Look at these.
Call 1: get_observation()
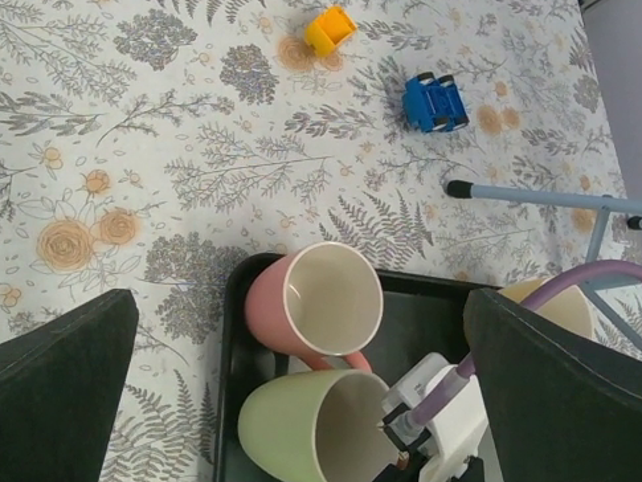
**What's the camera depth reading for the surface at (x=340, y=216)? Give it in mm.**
549 mm

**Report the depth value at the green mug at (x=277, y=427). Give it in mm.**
380 mm

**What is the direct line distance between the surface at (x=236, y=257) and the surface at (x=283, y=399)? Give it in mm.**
145 mm

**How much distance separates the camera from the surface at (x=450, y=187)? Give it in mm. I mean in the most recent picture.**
621 mm

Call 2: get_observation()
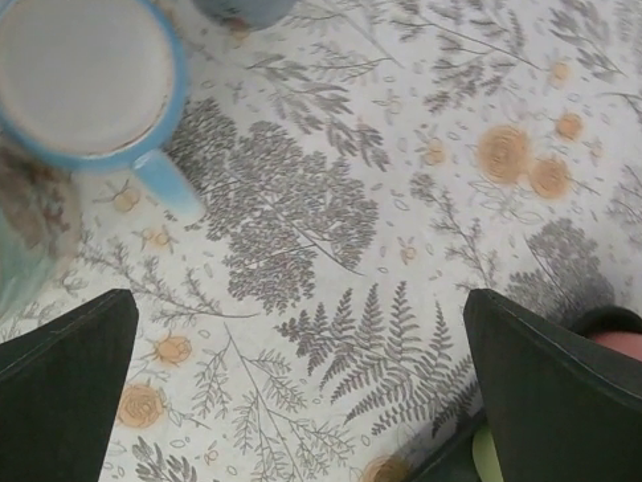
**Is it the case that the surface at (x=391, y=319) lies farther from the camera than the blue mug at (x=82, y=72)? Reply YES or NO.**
YES

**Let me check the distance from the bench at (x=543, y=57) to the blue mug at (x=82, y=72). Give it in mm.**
299 mm

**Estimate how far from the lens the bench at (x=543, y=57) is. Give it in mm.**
384 mm

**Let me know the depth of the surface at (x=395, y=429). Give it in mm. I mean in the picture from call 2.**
391 mm

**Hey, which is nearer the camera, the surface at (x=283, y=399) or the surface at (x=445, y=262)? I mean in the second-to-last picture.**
the surface at (x=283, y=399)

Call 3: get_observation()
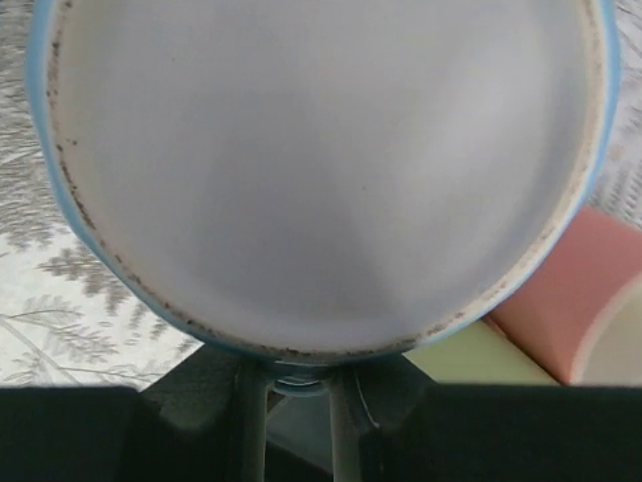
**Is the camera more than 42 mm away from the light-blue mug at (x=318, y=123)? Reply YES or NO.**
YES

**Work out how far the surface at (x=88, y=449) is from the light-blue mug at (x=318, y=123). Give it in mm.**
52 mm

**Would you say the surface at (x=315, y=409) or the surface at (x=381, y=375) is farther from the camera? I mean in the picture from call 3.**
the surface at (x=315, y=409)

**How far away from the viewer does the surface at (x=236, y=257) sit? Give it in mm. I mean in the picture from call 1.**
488 mm

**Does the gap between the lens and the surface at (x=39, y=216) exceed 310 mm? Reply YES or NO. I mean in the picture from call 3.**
NO

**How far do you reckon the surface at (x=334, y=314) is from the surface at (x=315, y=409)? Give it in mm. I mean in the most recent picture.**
274 mm

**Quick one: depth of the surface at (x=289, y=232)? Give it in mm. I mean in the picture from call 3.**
80 mm

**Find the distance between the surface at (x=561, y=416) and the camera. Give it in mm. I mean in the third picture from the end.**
97 mm

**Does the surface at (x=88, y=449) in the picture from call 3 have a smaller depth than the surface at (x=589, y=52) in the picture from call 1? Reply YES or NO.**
YES

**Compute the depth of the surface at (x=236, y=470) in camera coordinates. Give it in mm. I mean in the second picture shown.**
364 mm

